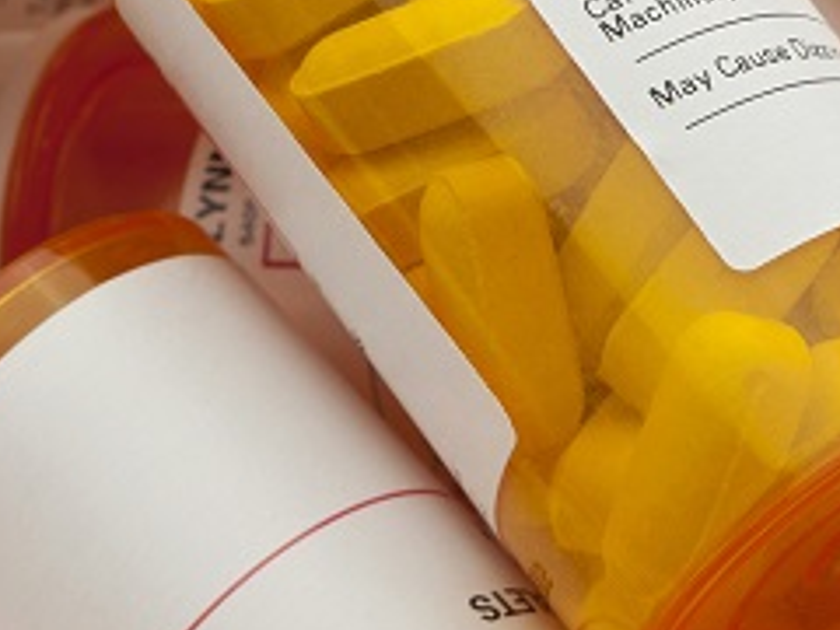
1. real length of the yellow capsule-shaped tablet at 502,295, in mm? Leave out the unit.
17
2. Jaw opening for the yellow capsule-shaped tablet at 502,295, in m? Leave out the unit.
0.007
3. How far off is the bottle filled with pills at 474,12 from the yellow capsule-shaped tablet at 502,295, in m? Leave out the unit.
0.017
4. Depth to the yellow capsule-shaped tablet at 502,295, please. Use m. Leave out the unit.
0.241
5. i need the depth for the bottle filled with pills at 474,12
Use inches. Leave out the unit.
9.6
